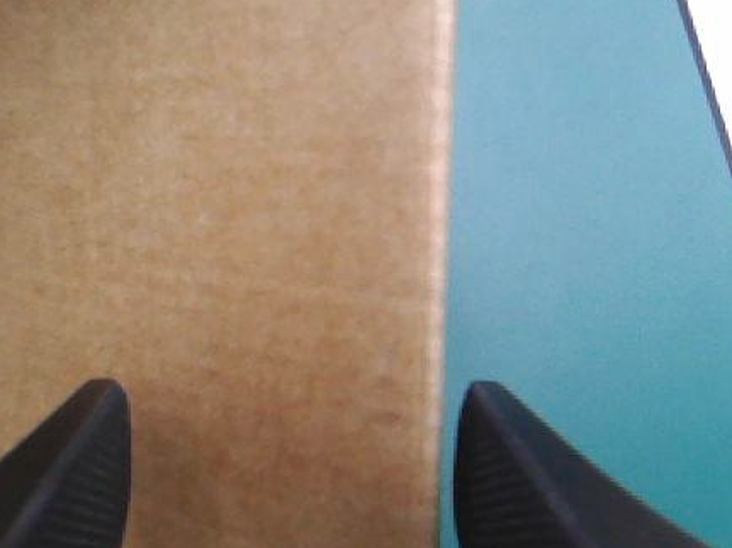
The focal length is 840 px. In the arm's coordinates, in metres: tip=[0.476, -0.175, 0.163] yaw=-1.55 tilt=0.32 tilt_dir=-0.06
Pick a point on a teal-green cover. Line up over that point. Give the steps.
Teal-green cover: pixel (610, 292)
Where the gripper would land: (291, 440)
Gap right in the image ≈ 0.085 m
Gap up in the image ≈ 0.011 m
Image right, in the arm's axes = (cos(yaw), sin(yaw)) = (cos(-1.55), sin(-1.55)) = (0.021, -1.000)
Image up, in the arm's axes = (-sin(yaw), cos(yaw)) = (1.000, 0.021)
Move = gap right * image right + gap up * image up = 0.085 * (0.021, -1.000) + 0.011 * (1.000, 0.021) = (0.013, -0.085) m
Target = tip + move = (0.476, -0.175) + (0.013, -0.085) = (0.489, -0.260) m
Length of the move = sqrt(0.013^2 + (-0.085)^2) = 0.086 m
Lined up already (within 0.02 m)? 0.086 >= 0.02, so no
